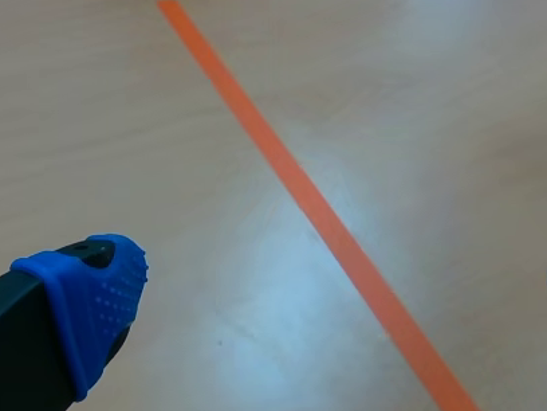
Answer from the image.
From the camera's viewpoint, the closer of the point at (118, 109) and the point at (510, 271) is the point at (510, 271).
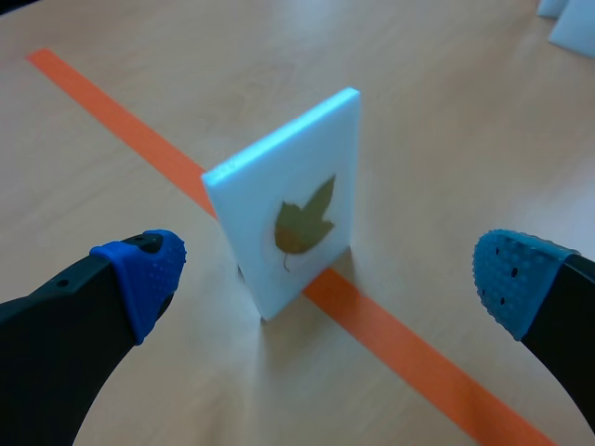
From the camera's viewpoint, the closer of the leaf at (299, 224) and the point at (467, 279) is the leaf at (299, 224).
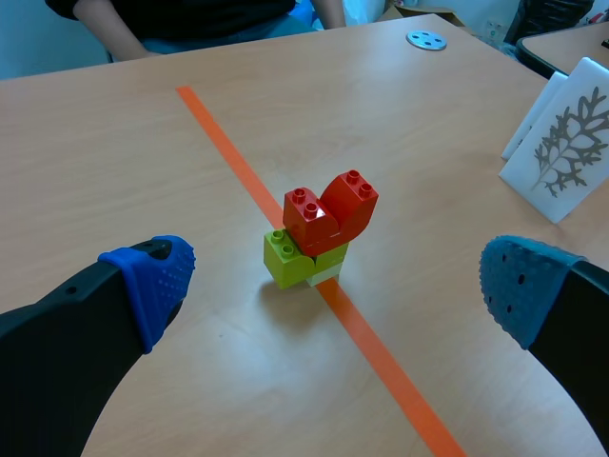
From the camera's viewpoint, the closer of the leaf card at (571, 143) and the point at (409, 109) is the leaf card at (571, 143).
